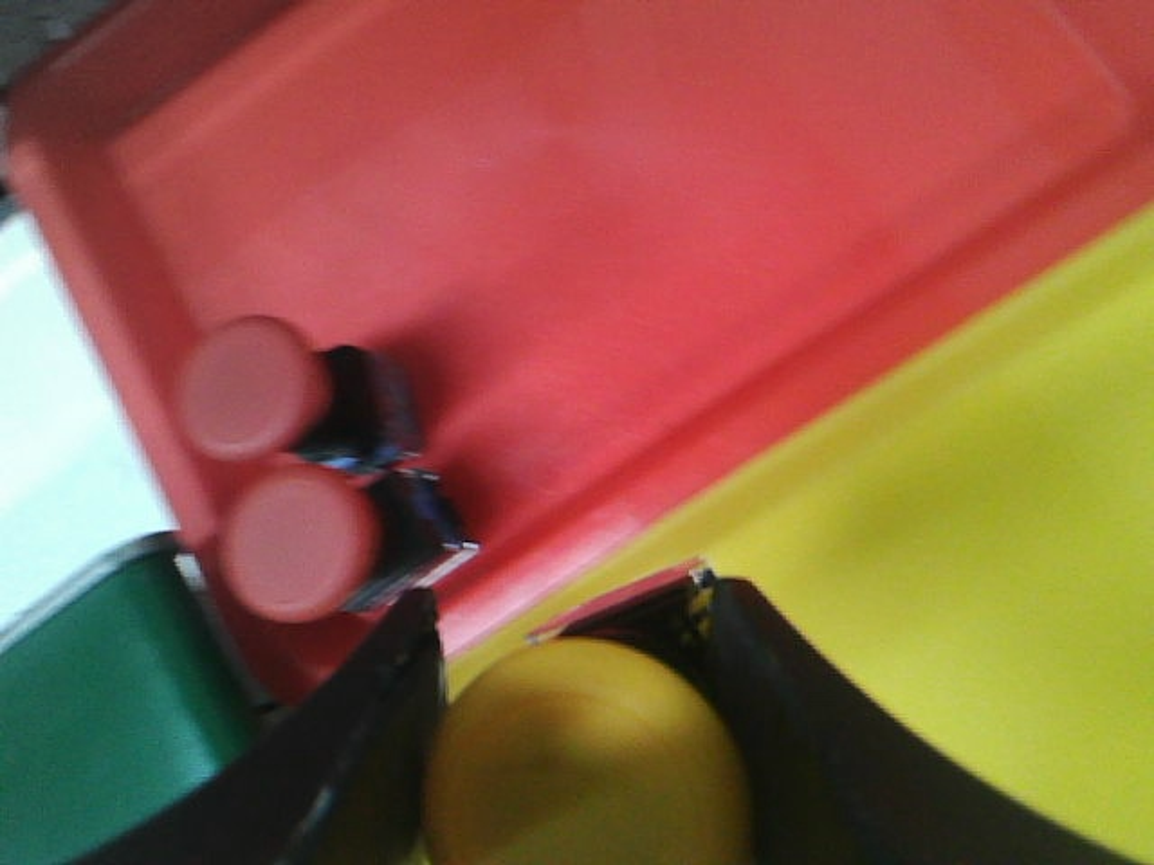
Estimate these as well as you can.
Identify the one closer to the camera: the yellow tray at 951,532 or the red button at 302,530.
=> the red button
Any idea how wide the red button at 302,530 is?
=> about 3.8 centimetres
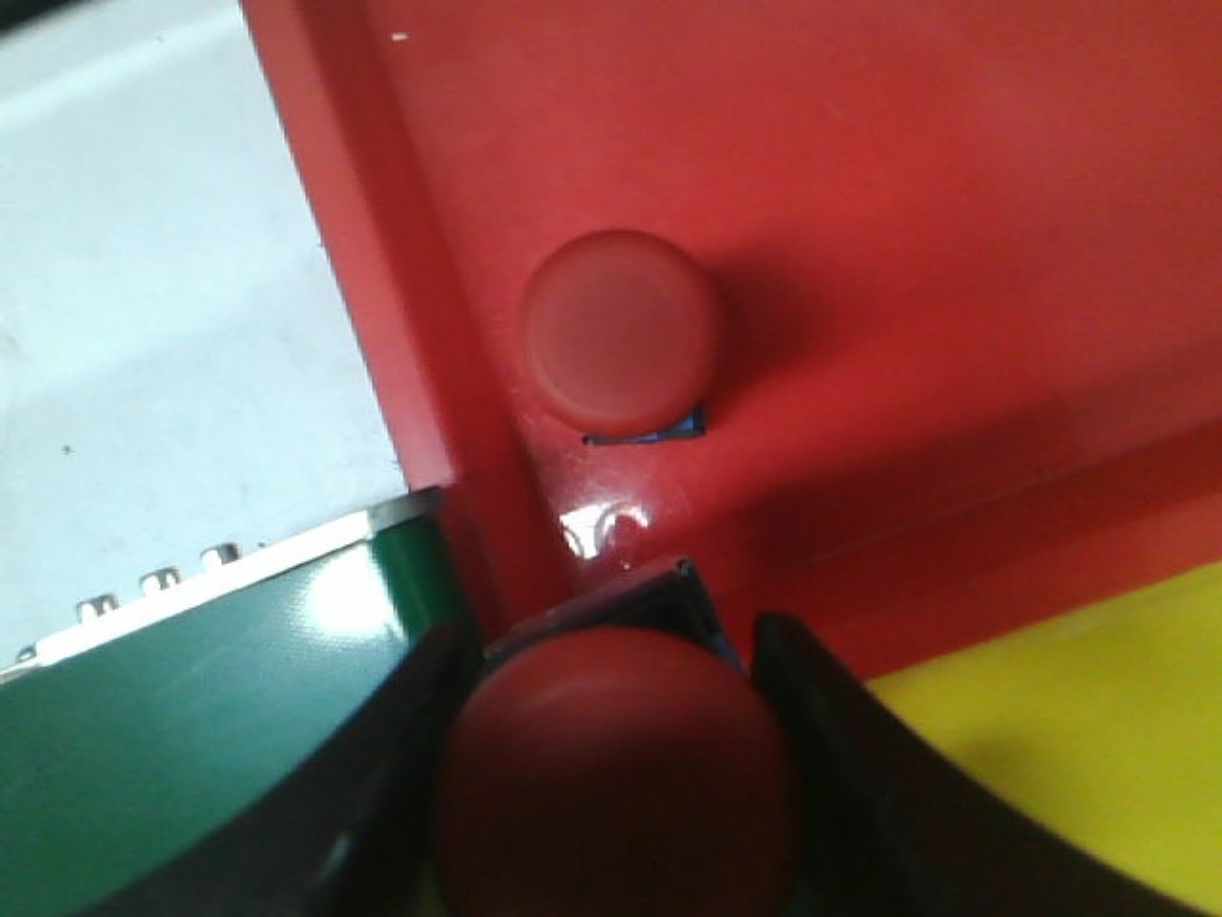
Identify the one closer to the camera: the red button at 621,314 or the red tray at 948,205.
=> the red button
